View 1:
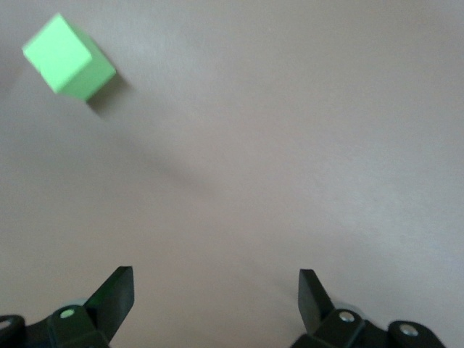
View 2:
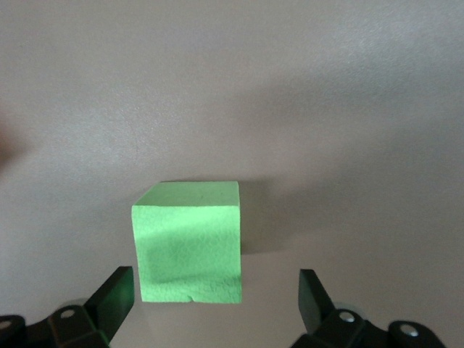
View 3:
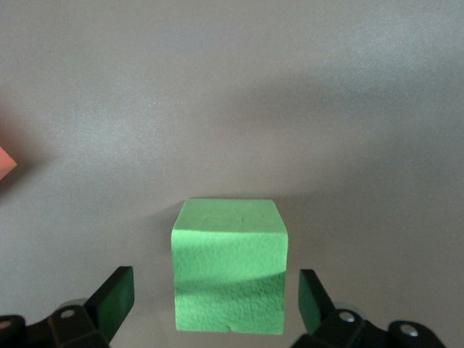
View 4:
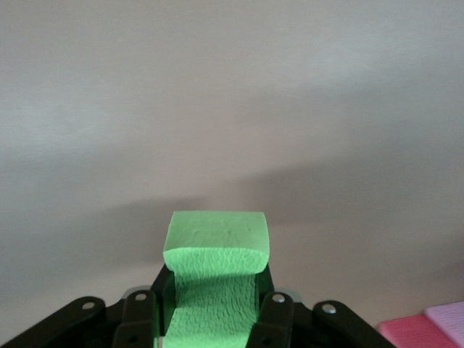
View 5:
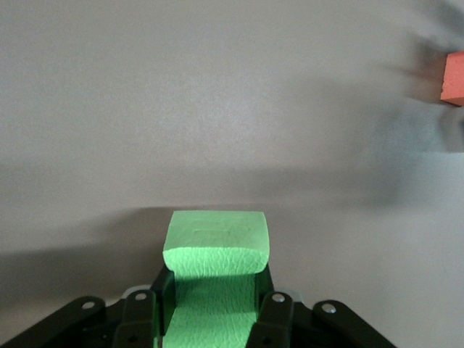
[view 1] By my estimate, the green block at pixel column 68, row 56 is 0.31 m from the camera.
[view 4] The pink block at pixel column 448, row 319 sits 0.34 m from the camera.
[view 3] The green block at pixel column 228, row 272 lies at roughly 0.15 m from the camera.
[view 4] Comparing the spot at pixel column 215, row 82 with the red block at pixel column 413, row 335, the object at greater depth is the red block at pixel column 413, row 335.
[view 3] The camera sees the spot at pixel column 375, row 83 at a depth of 0.18 m.
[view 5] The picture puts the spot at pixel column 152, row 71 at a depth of 0.22 m.
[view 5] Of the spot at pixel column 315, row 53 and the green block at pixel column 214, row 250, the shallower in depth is the green block at pixel column 214, row 250.
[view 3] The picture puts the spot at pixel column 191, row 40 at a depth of 0.18 m.
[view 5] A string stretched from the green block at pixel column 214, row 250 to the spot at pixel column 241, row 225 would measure 0.03 m.
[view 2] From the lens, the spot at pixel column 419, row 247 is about 0.22 m away.
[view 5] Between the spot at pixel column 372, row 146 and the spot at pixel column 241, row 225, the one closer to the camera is the spot at pixel column 241, row 225.
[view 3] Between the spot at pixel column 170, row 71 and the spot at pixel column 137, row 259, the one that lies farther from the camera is the spot at pixel column 137, row 259.
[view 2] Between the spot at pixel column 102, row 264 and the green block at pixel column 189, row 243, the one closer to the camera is the green block at pixel column 189, row 243.
